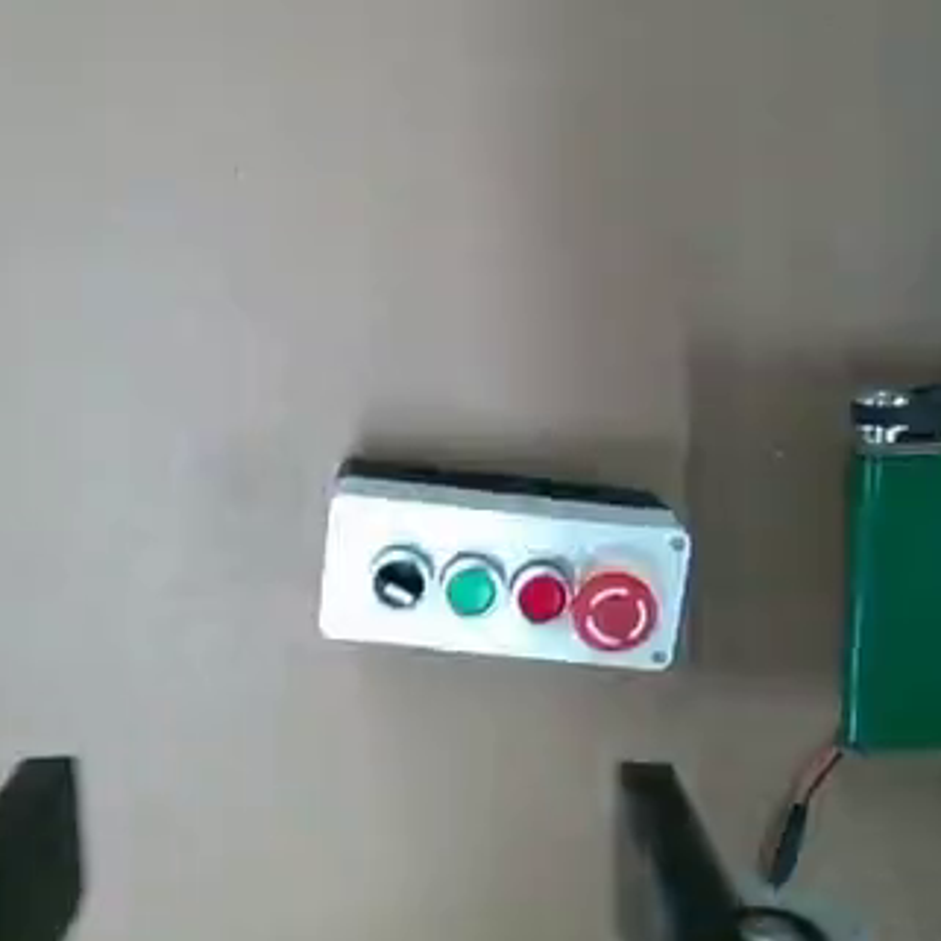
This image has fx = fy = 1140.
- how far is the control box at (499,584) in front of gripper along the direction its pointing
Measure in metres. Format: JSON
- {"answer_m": 0.366}
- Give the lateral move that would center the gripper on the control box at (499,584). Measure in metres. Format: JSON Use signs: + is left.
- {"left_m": -0.041}
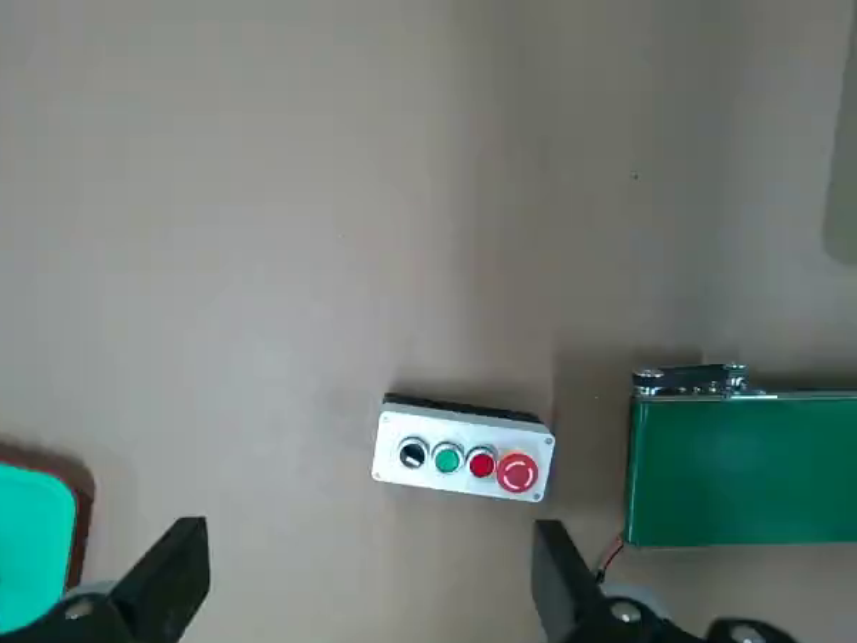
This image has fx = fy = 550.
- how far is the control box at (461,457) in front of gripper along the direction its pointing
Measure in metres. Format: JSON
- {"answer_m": 0.360}
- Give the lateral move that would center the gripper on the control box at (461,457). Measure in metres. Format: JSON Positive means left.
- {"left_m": -0.057}
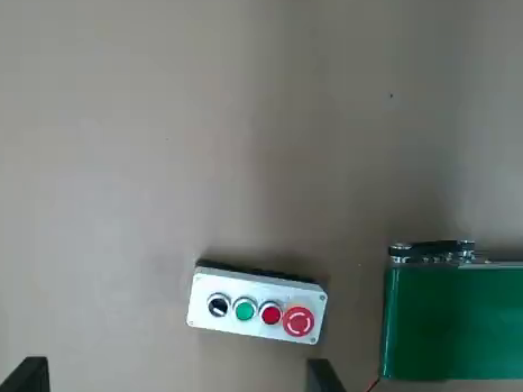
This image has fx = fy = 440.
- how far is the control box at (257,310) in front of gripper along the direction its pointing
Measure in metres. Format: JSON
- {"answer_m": 0.378}
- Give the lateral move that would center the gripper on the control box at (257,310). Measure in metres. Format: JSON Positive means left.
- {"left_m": -0.069}
